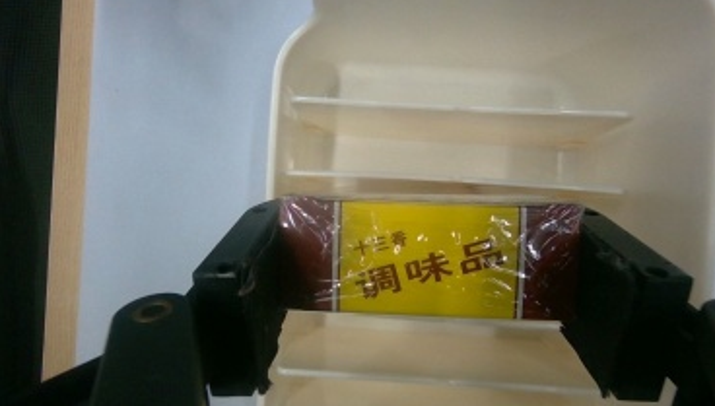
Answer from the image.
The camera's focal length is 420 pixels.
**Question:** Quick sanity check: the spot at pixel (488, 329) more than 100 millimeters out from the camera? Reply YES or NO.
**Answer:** YES

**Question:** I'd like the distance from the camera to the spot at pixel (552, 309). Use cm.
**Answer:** The camera is 8.3 centimeters from the spot at pixel (552, 309).

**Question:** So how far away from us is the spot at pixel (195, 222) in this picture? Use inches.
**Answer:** It's about 9.0 inches away.

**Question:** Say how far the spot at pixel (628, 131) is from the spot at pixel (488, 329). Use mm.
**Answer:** Close to 117 millimeters.

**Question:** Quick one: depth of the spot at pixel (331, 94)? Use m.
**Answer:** Estimated at 0.213 meters.

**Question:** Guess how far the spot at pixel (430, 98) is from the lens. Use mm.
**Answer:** It's about 211 millimeters away.

